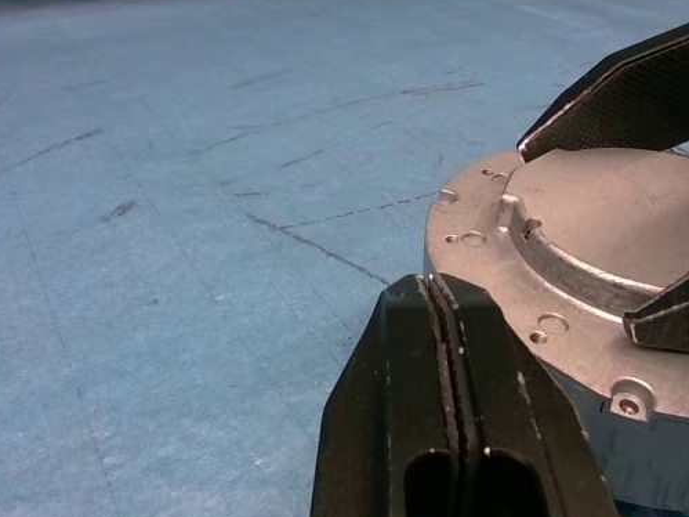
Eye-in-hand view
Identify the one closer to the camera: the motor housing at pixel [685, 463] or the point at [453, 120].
The motor housing at pixel [685, 463], by the look of it.

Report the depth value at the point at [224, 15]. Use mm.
Depth: 402 mm.

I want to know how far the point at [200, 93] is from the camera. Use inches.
Looks like 11.0 in.

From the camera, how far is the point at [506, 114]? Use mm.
I'd say 256 mm.

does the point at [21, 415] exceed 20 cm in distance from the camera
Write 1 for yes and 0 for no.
0

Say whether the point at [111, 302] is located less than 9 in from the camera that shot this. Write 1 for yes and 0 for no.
1

